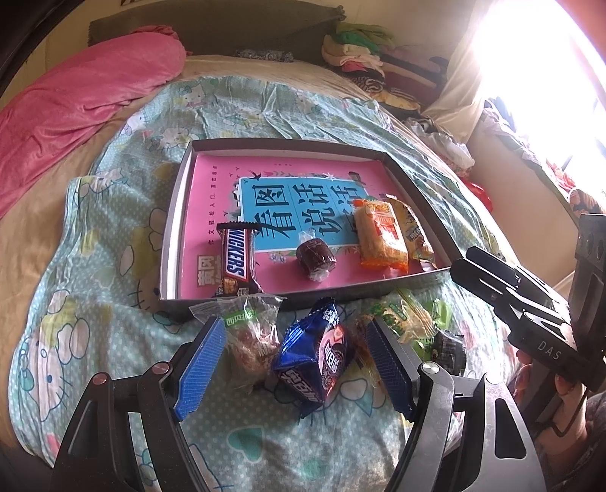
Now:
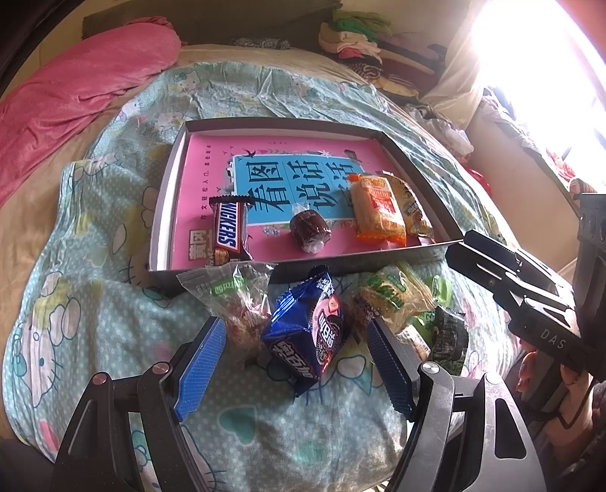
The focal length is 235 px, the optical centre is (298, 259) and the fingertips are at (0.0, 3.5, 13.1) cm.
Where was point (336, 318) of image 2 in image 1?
[341, 346]
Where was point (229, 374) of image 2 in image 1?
[238, 397]
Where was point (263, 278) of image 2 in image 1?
[272, 310]
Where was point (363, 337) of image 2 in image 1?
[365, 362]
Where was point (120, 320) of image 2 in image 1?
[131, 345]
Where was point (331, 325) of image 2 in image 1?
[336, 352]
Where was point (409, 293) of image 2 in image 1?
[410, 322]
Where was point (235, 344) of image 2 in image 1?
[245, 370]
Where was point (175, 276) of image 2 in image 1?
[187, 307]
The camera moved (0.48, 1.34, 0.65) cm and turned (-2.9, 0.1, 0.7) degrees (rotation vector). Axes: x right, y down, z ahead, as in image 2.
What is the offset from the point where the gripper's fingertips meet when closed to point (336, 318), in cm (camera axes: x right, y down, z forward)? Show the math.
Same point in image 1: (341, 346)
Lens distortion: too large to triangulate
Estimated depth ≈ 15.4 cm
Right of the camera ≈ 2.6 cm
Down from the camera ≈ 4.0 cm
Offset = (right, down, depth) − fingertips = (2.6, 4.0, 15.4) − (0.0, 3.5, 13.1) = (2.6, 0.5, 2.3) cm
Would the fingertips close on that exact spot? no
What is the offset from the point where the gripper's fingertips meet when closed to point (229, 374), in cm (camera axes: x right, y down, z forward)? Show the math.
Same point in image 1: (238, 397)
Lens distortion: too large to triangulate
Estimated depth ≈ 13.9 cm
Right of the camera ≈ -4.6 cm
Down from the camera ≈ 7.8 cm
Offset = (right, down, depth) − fingertips = (-4.6, 7.8, 13.9) − (0.0, 3.5, 13.1) = (-4.6, 4.3, 0.8) cm
Would the fingertips close on that exact spot? no
